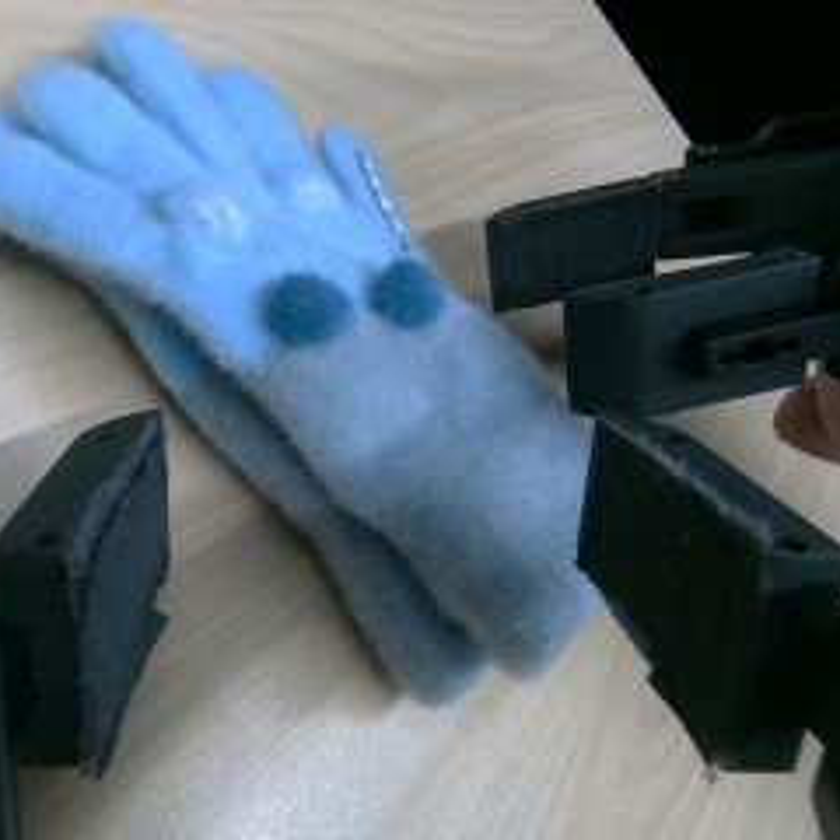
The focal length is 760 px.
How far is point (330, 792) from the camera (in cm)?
11.6
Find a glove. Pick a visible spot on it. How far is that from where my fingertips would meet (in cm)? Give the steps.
Where the fingertips would meet: at (376, 470), depth ≈ 11.4 cm
Glove: at (386, 411), depth ≈ 12.2 cm
Ahead = object depth − fingertip depth = 12.2 − 11.4 = 0.8 cm
Right of the fingertips ≈ 0.2 cm
Down from the fingertips ≈ -0.9 cm
Straight-line distance = √(ahead² + right² + down²) = √(0.8² + 0.2² + (-0.9)²) = 1.2 cm
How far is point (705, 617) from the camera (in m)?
0.073
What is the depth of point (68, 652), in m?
0.066
